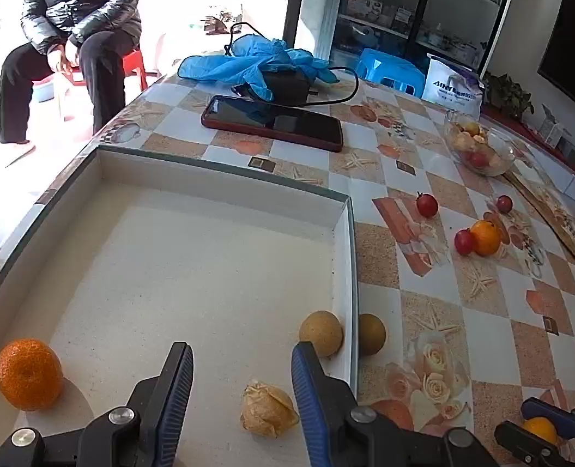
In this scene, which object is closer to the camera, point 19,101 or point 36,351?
point 36,351

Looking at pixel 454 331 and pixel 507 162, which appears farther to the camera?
pixel 507 162

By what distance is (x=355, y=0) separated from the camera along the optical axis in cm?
147.6

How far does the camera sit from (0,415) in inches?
4.39

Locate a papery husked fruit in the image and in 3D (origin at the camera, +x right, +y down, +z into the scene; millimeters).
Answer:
(268,410), at (-7, 80, 137)

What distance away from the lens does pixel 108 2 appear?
886mm

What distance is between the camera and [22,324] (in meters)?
0.152

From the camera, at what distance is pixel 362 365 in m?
0.197

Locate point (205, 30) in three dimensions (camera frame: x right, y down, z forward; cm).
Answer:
(-25.7, -72.0, 99.7)

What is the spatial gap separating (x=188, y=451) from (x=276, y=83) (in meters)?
0.407

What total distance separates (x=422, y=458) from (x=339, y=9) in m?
1.964

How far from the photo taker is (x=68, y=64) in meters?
0.954

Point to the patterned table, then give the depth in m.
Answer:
(435,289), 0.256 m

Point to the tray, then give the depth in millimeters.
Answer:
(350,245), 219 millimeters

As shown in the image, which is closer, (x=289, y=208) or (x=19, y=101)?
(x=289, y=208)

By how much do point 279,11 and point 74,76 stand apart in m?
0.936

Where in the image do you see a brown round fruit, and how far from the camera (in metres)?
[321, 333], 0.179 metres

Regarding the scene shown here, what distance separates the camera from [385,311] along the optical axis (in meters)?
0.230

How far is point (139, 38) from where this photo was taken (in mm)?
1137

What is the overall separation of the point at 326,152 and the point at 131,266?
0.798 ft

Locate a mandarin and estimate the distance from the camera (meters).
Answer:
(30, 374), 0.112 meters

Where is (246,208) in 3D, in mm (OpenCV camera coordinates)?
(-32, -20, 267)
